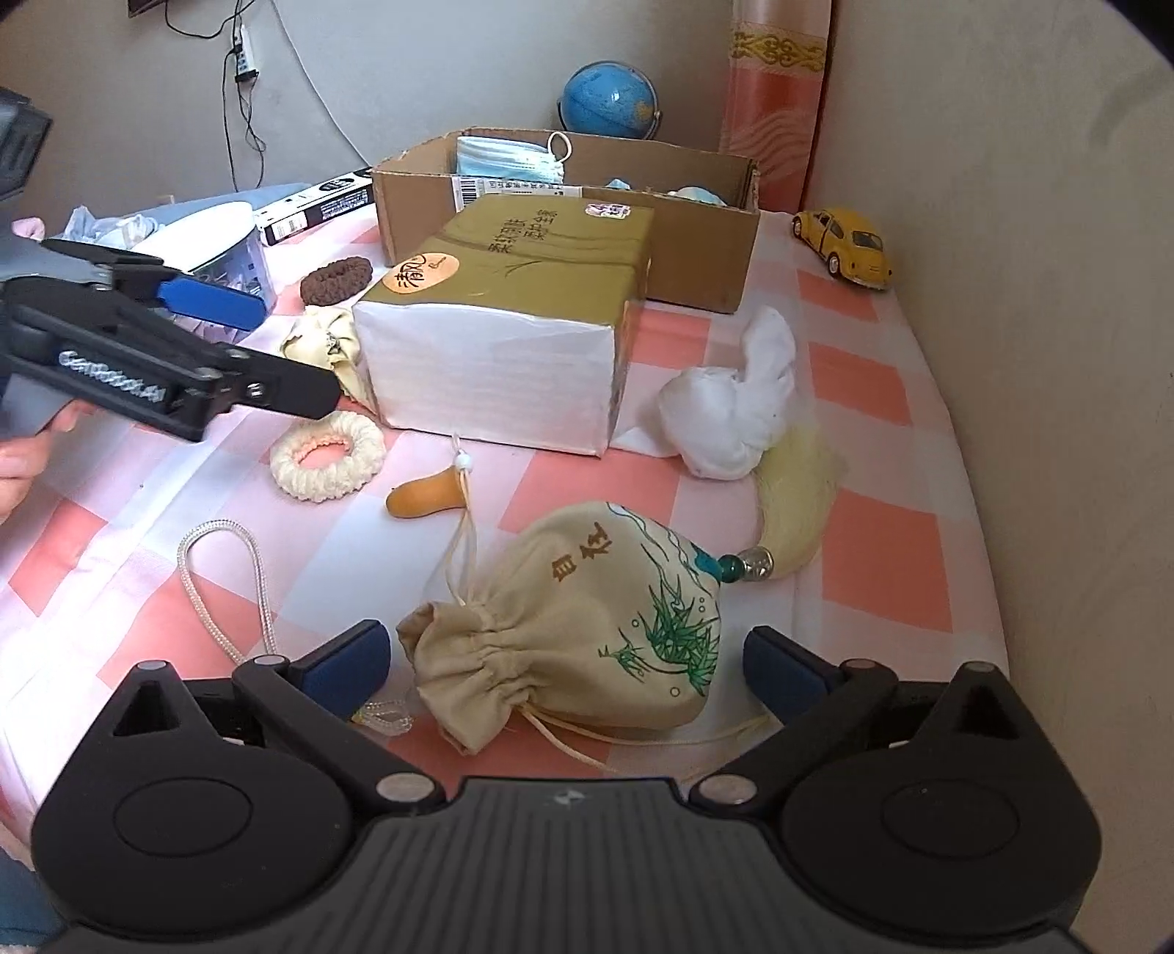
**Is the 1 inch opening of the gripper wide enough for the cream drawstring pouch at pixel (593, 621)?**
No.

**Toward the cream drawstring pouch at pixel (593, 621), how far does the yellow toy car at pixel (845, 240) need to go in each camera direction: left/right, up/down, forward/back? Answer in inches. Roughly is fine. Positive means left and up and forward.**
[8, -9, -8]

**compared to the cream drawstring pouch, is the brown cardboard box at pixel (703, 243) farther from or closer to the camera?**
farther

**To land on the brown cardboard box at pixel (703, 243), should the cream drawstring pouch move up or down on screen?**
up

